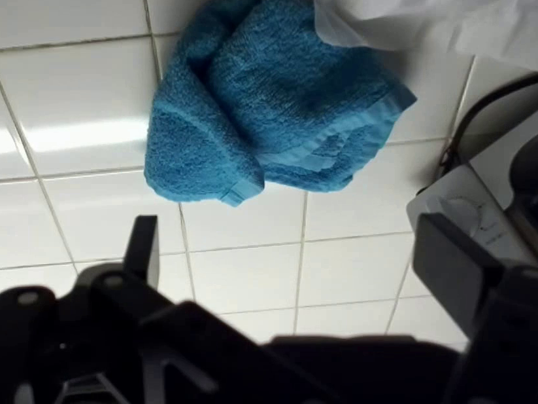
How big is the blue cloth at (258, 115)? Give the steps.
Physical span ≈ 14.9 cm
Edge pixels: (187, 202), (322, 39)
Apparent span = √((322 - 187)² + (202 - 39)²) = 212 px
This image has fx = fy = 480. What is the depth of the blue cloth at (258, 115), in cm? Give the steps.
Depth = focal length × physical span / apparent span = 480 × 14.9 / 212 = 33.7 cm
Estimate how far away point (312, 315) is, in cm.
54.7
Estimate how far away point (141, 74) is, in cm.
33.7
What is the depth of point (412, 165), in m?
0.403
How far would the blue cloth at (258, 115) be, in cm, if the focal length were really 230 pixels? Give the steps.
Depth = focal length × physical span / apparent span = 230 × 14.9 / 212 = 16.2 cm
